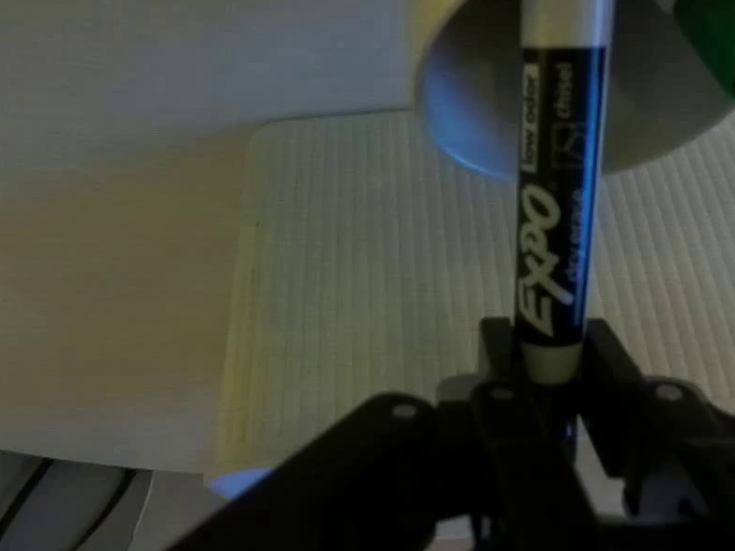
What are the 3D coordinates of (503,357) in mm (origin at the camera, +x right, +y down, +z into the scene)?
(29, 17, 142)

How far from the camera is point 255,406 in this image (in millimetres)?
236

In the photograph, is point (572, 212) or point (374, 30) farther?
point (374, 30)

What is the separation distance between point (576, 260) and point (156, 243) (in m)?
0.32

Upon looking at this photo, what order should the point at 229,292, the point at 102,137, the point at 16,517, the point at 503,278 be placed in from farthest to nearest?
the point at 16,517 → the point at 229,292 → the point at 102,137 → the point at 503,278

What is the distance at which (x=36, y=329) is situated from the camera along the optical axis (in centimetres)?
51.7

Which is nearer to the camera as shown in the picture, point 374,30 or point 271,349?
point 271,349

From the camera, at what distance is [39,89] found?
11.63 inches

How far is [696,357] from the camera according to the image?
242 mm

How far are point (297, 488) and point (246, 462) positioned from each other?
0.429 feet

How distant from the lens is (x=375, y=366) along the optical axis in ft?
0.76

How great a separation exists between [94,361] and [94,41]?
36.8 cm

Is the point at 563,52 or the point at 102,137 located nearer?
the point at 563,52

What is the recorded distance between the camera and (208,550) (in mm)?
89

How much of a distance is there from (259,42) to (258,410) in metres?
0.14

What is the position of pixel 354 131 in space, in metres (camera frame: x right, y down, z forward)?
(-0.005, -0.064, 0.304)

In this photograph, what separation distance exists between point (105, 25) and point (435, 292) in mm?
160

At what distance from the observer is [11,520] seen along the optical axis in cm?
107.9

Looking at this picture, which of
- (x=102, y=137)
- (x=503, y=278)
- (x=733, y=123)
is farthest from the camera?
(x=102, y=137)

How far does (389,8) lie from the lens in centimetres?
26.1

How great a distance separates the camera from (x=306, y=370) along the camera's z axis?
238mm

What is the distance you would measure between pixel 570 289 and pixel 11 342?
1.647 ft

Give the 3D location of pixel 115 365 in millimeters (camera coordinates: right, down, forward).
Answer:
(-210, 75, 593)
